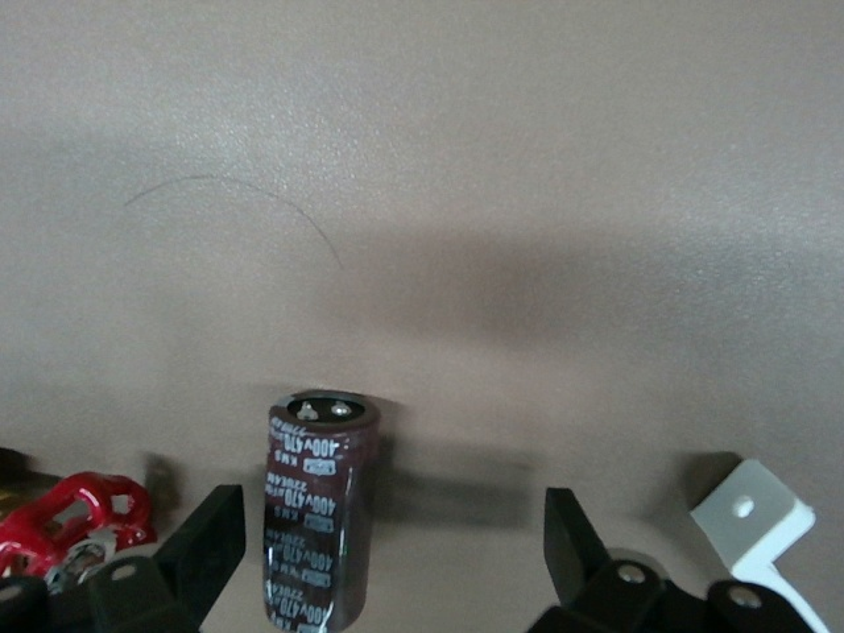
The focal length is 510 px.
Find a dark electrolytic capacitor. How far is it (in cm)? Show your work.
Location: (323, 431)
Edges: (265, 509), (370, 515)
Span in the image = sqrt((370 - 265)^2 + (515 - 509)^2) = 105 px
Real span ≈ 2.8 cm
Distance = focal length * real span / span in the image = 510 * 2.8 / 105 = 13.6 cm
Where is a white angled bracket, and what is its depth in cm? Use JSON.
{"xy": [752, 517], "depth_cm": 13.4}
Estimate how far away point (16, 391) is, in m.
0.159
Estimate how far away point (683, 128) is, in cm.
13.5
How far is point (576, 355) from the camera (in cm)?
14.8
